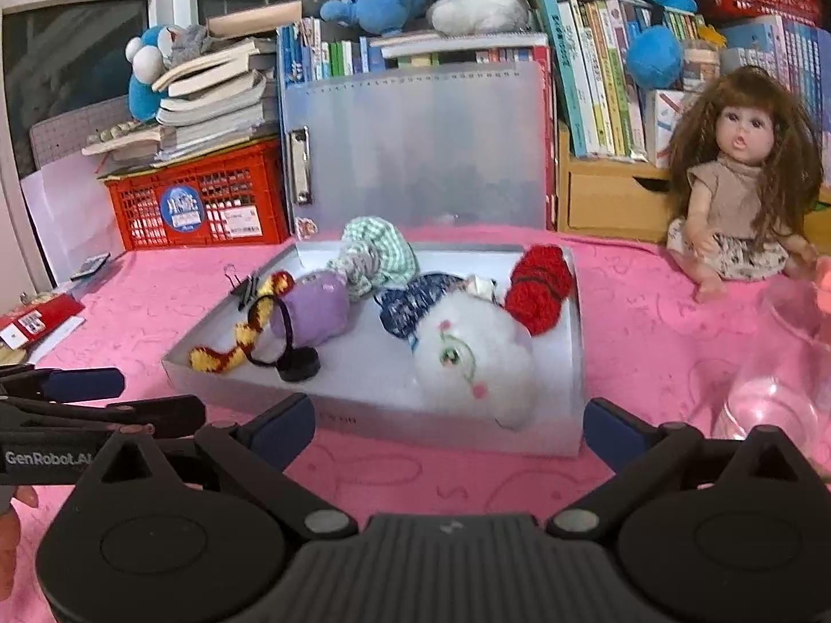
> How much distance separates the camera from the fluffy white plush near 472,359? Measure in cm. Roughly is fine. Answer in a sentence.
Seen from the camera, the fluffy white plush near 472,359 lies at a depth of 24 cm.
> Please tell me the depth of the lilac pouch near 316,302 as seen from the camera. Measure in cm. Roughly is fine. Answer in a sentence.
Along the camera's viewing axis, the lilac pouch near 316,302 is 33 cm out.
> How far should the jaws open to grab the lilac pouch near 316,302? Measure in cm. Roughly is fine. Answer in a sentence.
The width across the lilac pouch near 316,302 works out to 5 cm.
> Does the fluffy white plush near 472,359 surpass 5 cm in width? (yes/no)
Yes
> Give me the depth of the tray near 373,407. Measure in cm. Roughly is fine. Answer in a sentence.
The tray near 373,407 has a depth from the camera of 23 cm.
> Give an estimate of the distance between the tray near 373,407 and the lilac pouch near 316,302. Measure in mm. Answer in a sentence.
The distance separating the tray near 373,407 and the lilac pouch near 316,302 is roughly 132 mm.
